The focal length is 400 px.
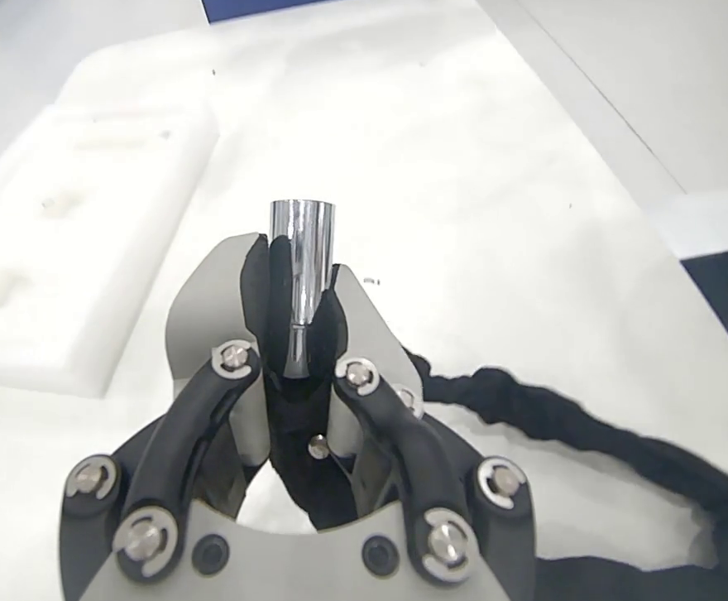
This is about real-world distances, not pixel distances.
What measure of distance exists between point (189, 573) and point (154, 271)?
0.292 m

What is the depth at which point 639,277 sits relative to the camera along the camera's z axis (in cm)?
28.6

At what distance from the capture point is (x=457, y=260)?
0.984ft

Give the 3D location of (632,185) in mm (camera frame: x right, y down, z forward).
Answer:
(761, -329, 1198)

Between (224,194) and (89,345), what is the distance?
18.1 centimetres

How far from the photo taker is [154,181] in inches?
12.43

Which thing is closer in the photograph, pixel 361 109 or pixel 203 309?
pixel 203 309

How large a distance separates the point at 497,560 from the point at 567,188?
12.94 inches

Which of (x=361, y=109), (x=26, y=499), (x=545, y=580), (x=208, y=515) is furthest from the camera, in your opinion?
(x=361, y=109)

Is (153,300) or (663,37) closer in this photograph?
(153,300)

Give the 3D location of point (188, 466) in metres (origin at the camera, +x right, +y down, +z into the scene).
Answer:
(-0.031, 0.030, 0.068)

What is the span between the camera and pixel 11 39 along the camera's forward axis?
2.037 m

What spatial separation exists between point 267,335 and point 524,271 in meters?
0.230

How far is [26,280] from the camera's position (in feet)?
0.876

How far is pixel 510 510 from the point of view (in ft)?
0.247

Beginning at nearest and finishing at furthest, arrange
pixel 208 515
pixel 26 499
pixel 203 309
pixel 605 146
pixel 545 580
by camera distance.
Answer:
pixel 208 515 → pixel 203 309 → pixel 545 580 → pixel 26 499 → pixel 605 146

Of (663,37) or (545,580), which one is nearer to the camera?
(545,580)

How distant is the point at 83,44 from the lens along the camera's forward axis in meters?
1.877

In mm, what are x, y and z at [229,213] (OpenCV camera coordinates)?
(-119, -78, 338)

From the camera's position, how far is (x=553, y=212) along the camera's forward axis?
0.321 meters

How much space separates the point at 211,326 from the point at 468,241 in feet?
0.818

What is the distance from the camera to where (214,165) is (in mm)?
375

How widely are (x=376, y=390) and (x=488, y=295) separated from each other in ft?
0.693
